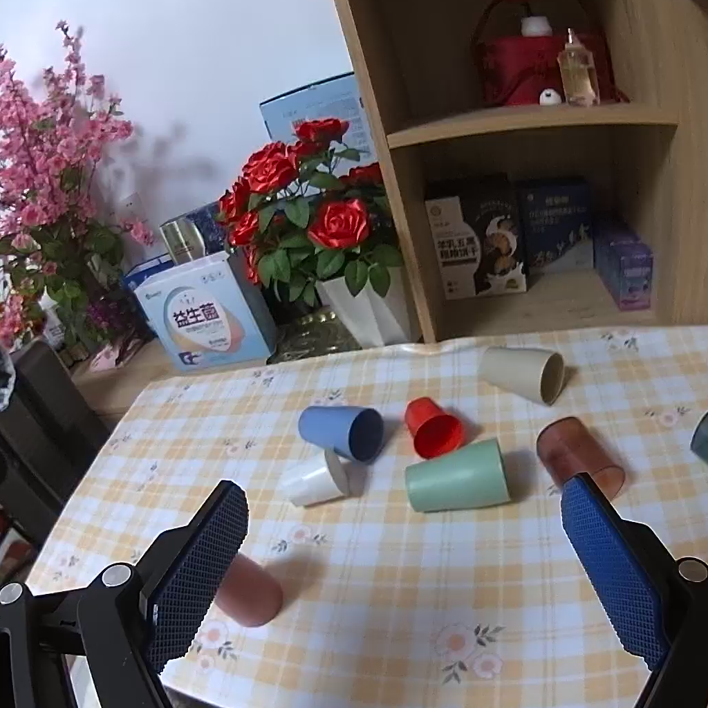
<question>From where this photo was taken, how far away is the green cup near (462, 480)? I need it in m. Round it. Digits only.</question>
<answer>0.42</answer>
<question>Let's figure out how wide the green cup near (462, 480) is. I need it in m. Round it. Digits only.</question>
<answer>0.06</answer>
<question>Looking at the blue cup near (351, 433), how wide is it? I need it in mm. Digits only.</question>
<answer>59</answer>
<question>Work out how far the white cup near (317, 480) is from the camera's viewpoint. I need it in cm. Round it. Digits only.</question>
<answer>47</answer>
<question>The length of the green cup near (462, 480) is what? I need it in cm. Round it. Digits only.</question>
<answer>10</answer>
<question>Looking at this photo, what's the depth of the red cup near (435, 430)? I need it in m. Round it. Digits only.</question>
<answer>0.52</answer>
